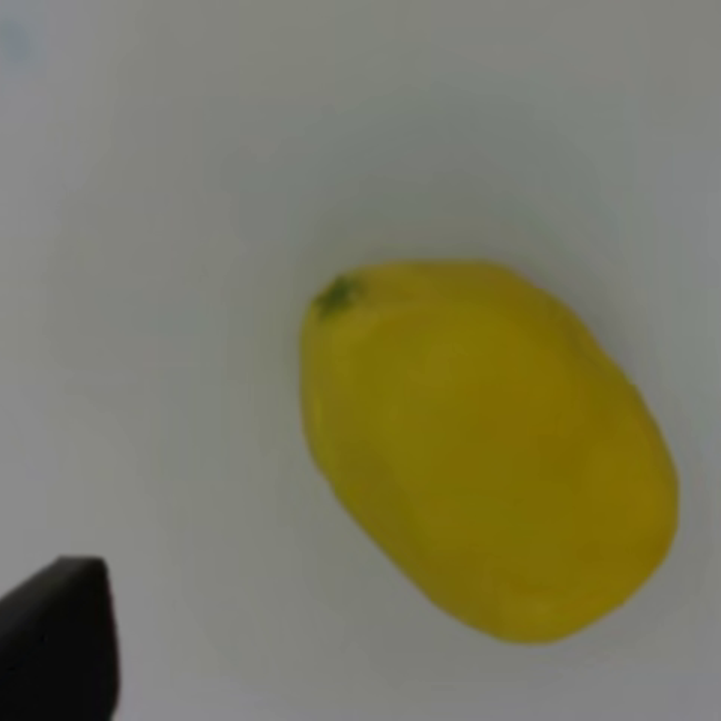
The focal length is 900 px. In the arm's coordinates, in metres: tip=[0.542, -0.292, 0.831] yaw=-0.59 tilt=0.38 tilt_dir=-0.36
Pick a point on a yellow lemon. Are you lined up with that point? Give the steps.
Yellow lemon: pixel (476, 428)
Where the gripper would land: (351, 453)
Error right in the picture: about 0.021 m
Error up in the picture: about 0.006 m
Picture right, in the arm's axes = (cos(yaw), sin(yaw)) = (cos(-0.59), sin(-0.59)) = (0.831, -0.556)
Picture up, in the arm's axes = (-sin(yaw), cos(yaw)) = (0.556, 0.831)
Move = error right * picture right + error up * picture up = 0.021 * (0.831, -0.556) + 0.006 * (0.556, 0.831) = (0.021, -0.007) m
Target = tip + move = (0.542, -0.292) + (0.021, -0.007) = (0.563, -0.299) m
Distance to move = sqrt(0.021^2 + (-0.007)^2) = 0.022 m
Lined up (within 0.02 m)? 0.022 >= 0.02, so no
